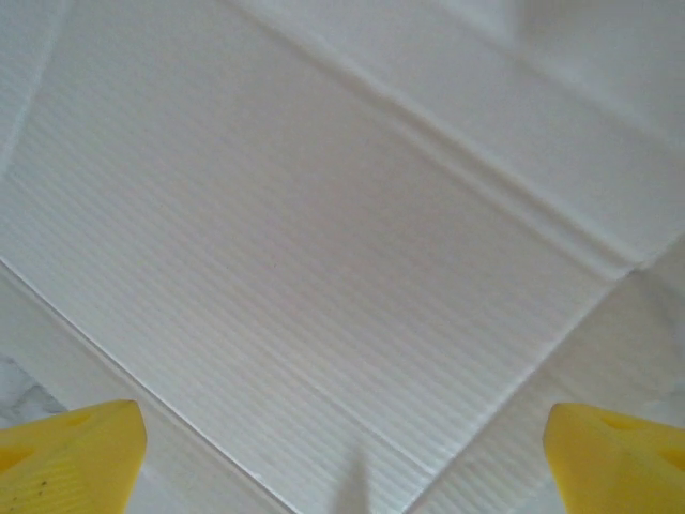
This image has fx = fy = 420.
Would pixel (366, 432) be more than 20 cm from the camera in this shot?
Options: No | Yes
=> No
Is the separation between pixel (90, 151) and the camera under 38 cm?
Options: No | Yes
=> Yes
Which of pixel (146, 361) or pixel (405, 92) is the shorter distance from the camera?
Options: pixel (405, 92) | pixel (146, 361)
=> pixel (405, 92)
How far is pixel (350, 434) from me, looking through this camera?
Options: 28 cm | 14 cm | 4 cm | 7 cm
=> 14 cm
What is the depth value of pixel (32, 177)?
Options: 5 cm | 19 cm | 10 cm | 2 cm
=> 19 cm
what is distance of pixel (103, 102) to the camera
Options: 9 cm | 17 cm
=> 17 cm
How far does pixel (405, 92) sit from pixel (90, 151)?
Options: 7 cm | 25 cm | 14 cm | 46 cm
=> 14 cm
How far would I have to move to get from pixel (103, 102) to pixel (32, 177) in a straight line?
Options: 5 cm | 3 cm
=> 5 cm
